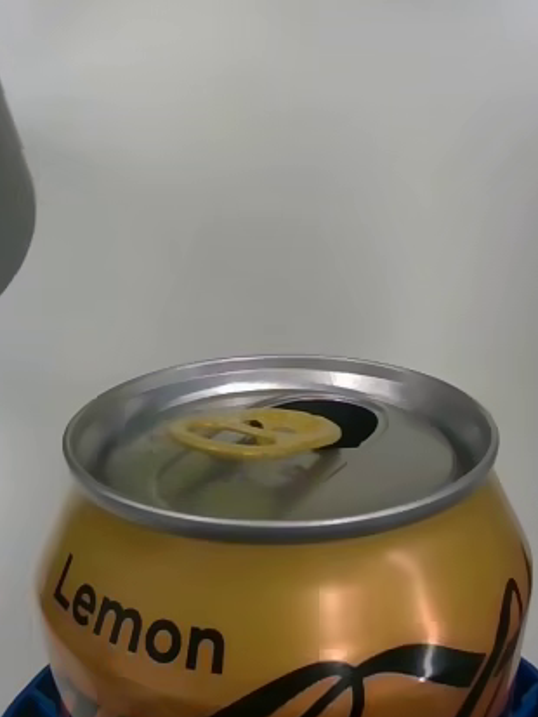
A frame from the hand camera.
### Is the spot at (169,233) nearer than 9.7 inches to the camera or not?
No.

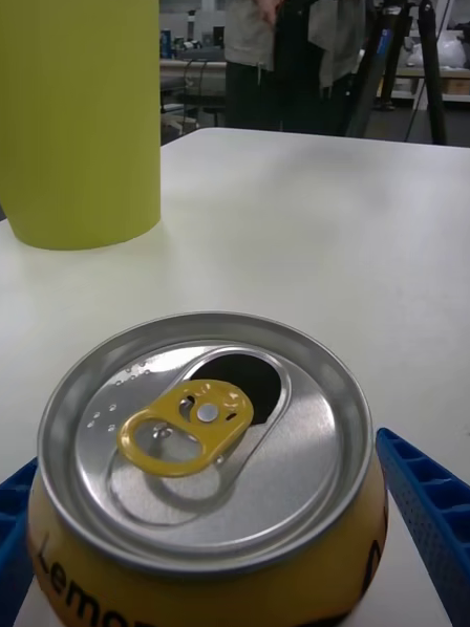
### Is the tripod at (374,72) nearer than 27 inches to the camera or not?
No.

